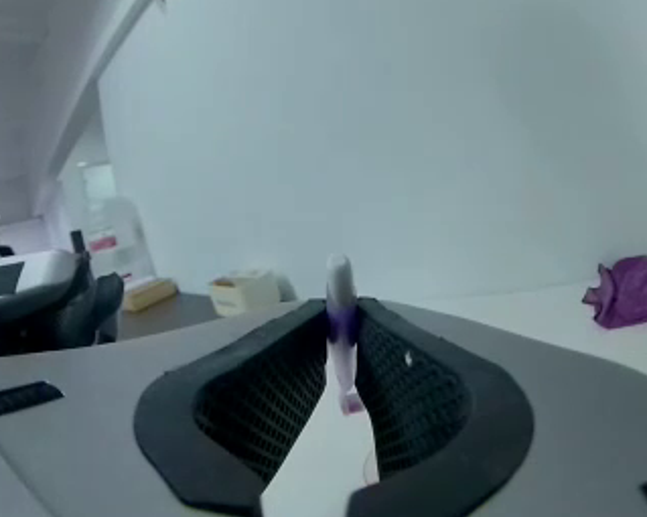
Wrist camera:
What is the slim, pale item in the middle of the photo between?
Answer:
It is between the two black gripper fingers.
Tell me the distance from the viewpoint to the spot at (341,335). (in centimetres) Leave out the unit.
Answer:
11.3
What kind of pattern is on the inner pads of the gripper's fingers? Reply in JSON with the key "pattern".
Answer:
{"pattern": "grid"}
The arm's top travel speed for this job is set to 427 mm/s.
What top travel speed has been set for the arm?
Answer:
427 mm/s
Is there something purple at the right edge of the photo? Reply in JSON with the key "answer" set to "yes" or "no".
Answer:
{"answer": "yes"}
